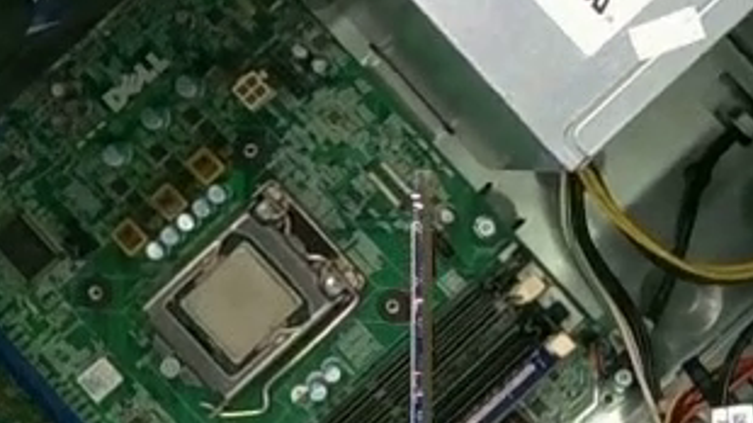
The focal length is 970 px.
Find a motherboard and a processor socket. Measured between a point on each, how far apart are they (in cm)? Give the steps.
Motherboard: pixel (91, 363), depth ~ 34.3 cm
Processor socket: pixel (268, 288), depth ~ 33.8 cm
Gap in the image plane ~ 6.9 cm
Depth gap = 34.3 - 33.8 = 0.5 cm
Straight-line distance = sqrt(gap in the image plane**2 + depth gap**2) = sqrt(6.9**2 + 0.5**2) = 6.9 cm
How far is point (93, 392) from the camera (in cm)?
34.2
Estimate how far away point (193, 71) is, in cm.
34.6
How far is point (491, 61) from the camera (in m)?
0.203
